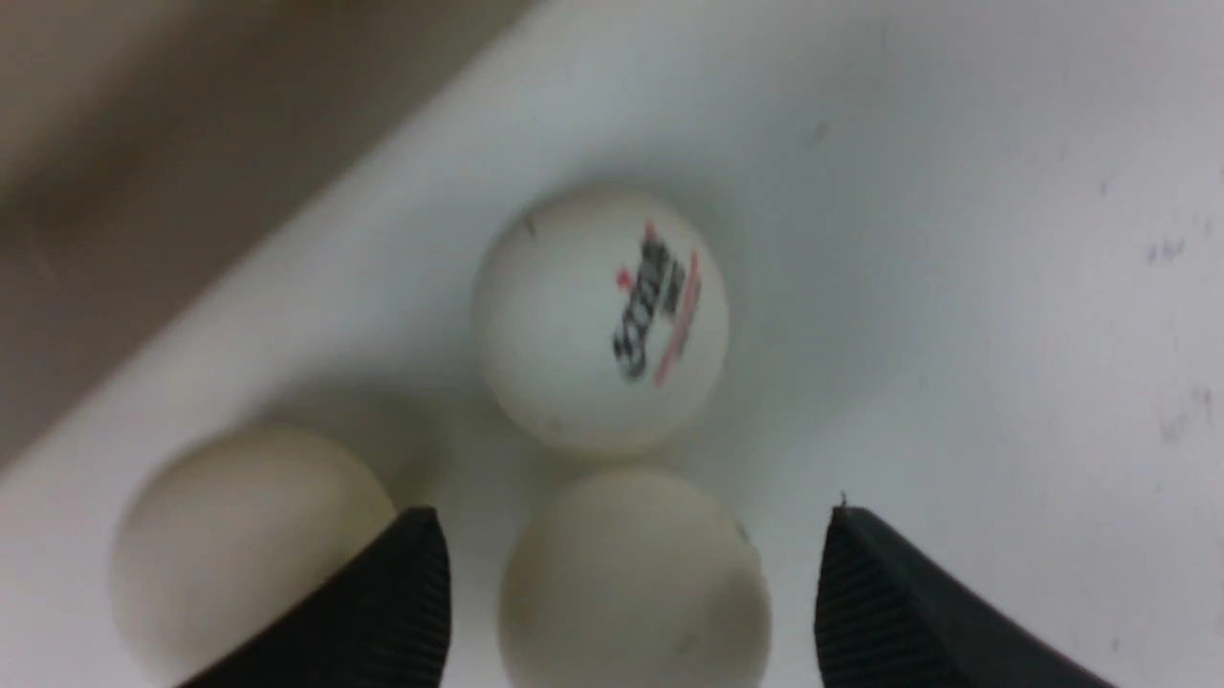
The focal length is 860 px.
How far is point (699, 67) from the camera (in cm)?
16.7
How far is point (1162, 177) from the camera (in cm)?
16.2
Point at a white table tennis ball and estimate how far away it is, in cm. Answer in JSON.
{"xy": [601, 323], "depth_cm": 11.7}
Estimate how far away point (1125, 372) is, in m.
0.155
